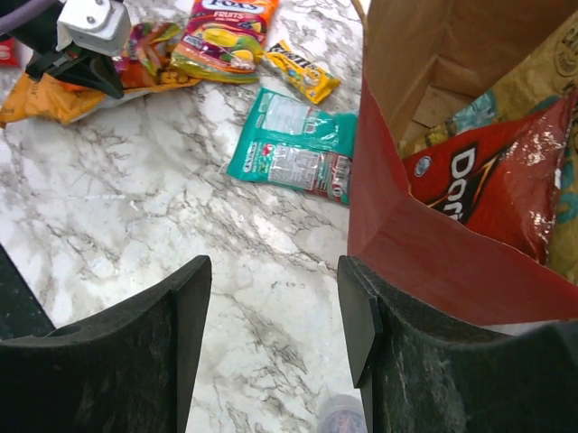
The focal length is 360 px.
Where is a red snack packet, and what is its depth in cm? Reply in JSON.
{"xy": [492, 178], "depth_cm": 28.2}
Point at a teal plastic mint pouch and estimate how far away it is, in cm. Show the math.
Position in the image: (295, 146)
Endpoints: (288, 187), (307, 105)
Size in pixels = √((307 - 288)² + (187 - 105)²) = 84 px
Real size ≈ 11.1 cm
Depth = focal length · real size / size in pixels = 360 · 11.1 / 84 = 47.6 cm
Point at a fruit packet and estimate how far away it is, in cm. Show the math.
Position in the image: (219, 49)
Endpoints: (187, 25), (263, 45)
Size in pixels = √((263 - 187)² + (45 - 25)²) = 79 px
Real size ≈ 12.0 cm
Depth = focal length · real size / size in pixels = 360 · 12.0 / 79 = 54.7 cm
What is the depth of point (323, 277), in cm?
44.5
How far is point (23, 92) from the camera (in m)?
0.512
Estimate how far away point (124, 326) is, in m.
0.075
